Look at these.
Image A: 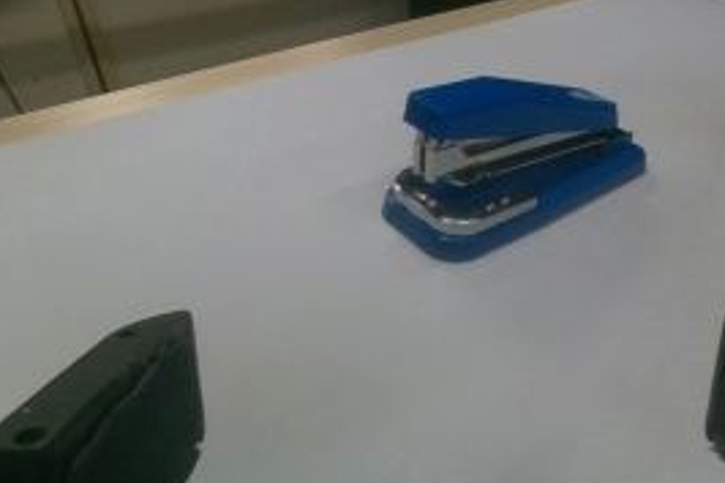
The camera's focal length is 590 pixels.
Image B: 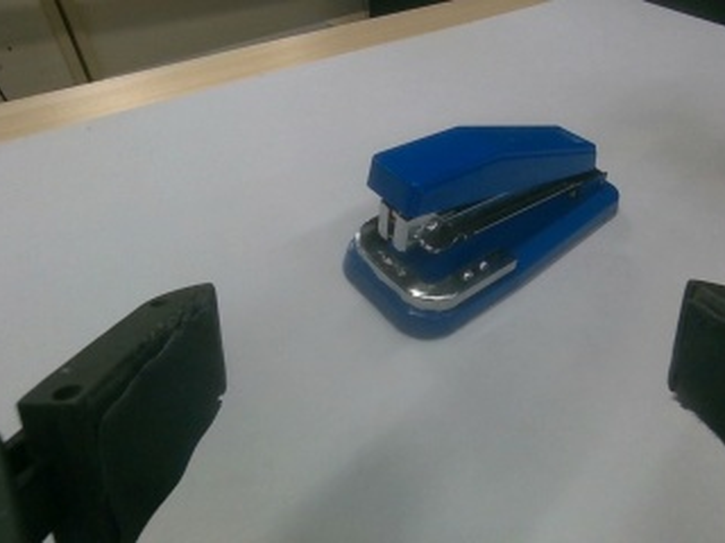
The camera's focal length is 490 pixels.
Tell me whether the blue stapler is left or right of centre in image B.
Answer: right
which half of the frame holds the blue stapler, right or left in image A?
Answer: right
